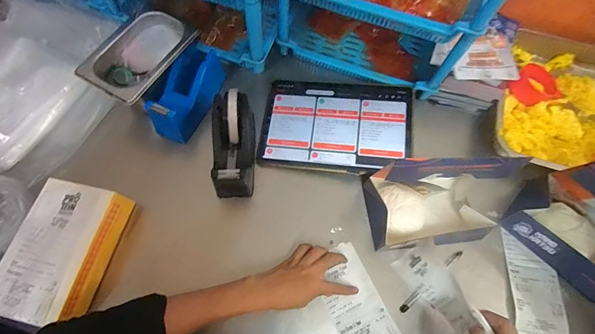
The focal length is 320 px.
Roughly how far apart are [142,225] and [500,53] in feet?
2.13

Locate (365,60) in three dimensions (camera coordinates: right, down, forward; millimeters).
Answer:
(134, -209, 620)

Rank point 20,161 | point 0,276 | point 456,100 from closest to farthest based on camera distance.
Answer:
point 0,276, point 20,161, point 456,100

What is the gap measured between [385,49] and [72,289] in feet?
2.10

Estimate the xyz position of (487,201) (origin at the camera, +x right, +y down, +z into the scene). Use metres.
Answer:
(0.335, 0.061, 0.558)

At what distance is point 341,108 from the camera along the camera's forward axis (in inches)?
21.62

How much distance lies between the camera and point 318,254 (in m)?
0.46

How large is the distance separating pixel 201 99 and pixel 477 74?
45.7 cm

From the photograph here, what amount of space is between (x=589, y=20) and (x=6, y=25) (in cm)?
105.8

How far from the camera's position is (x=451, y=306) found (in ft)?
1.40

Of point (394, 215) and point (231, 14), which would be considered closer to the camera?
point (394, 215)

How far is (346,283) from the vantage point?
1.546 feet

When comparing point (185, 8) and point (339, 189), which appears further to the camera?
point (185, 8)

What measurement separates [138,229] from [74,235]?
9.7 centimetres

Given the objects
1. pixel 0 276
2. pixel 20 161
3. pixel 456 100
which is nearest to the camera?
pixel 0 276

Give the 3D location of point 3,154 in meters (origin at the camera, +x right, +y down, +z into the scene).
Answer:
(-0.449, -0.020, 0.483)

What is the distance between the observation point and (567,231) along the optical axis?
472 millimetres

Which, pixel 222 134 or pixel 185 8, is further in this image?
pixel 185 8

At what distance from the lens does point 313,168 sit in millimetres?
527

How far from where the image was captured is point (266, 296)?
0.40m

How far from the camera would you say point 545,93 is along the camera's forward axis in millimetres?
564

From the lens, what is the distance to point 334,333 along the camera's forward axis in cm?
44.4

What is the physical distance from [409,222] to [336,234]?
11.2 centimetres
